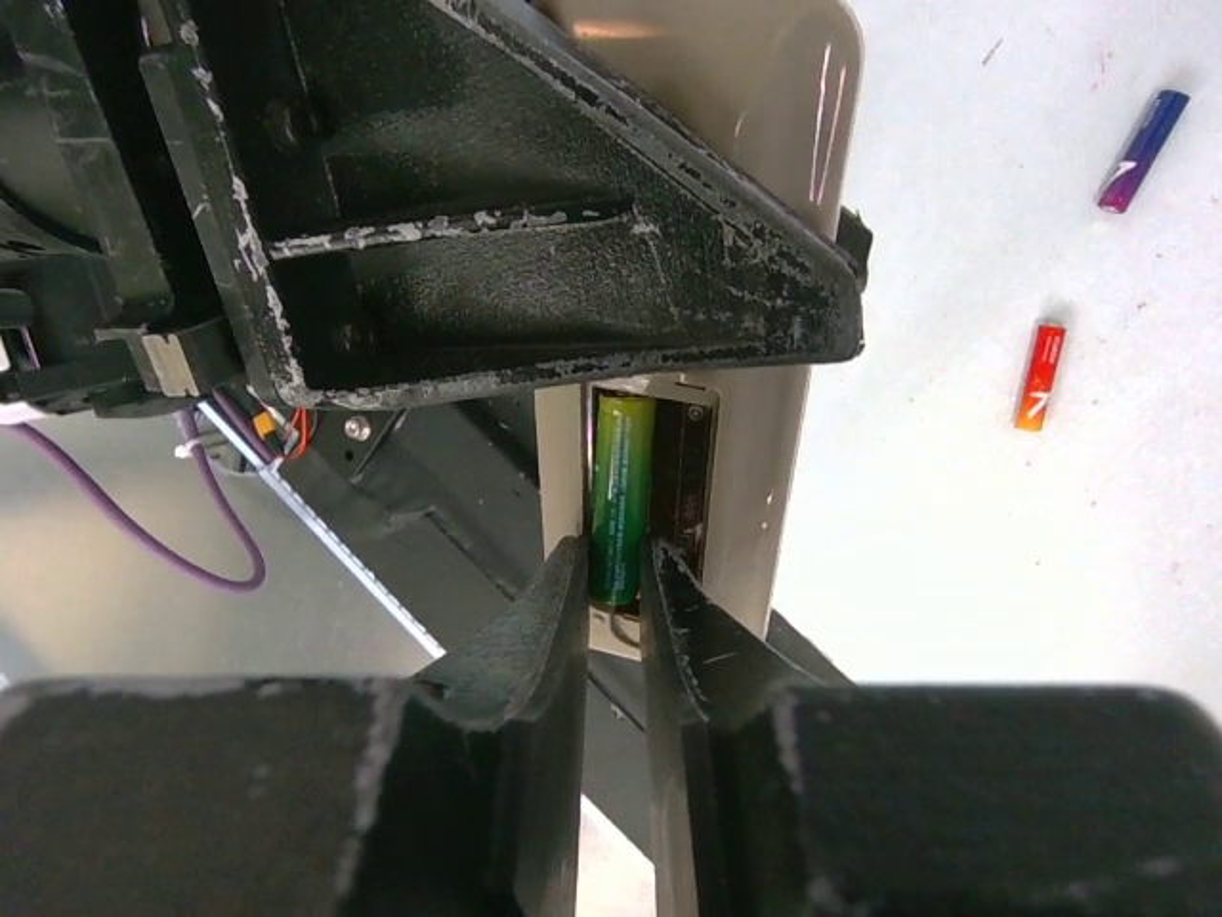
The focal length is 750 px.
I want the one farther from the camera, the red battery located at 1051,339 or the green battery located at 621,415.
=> The red battery.
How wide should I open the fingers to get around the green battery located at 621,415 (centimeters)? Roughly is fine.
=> About 1 cm.
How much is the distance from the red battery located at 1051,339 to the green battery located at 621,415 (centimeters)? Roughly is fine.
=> About 24 cm.
